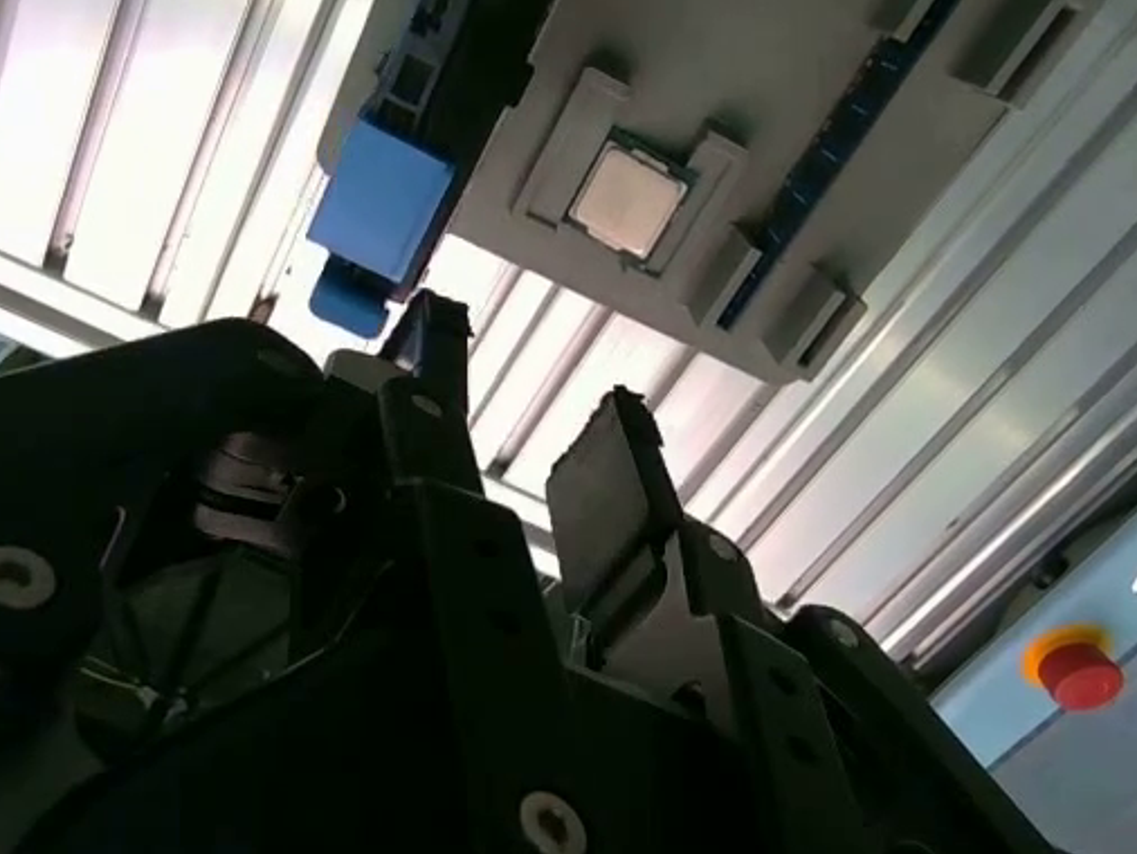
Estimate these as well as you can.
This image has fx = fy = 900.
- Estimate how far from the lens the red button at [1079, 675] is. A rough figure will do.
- 15 in.
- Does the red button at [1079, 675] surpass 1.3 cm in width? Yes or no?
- yes
